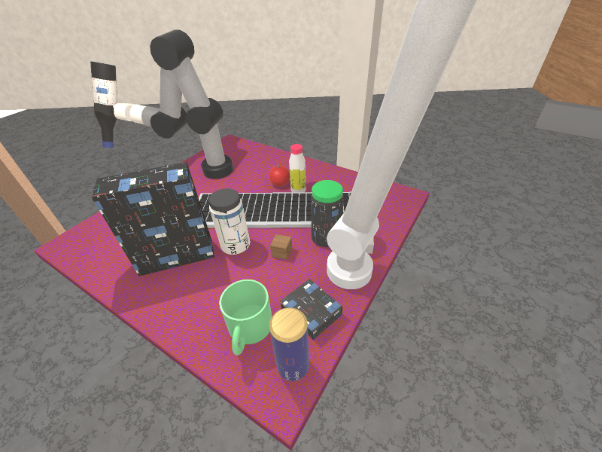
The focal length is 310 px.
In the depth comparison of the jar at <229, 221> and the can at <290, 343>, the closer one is the can.
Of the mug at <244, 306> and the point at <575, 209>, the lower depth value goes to the mug at <244, 306>.
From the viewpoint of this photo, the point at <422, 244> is 75.2 inches away.
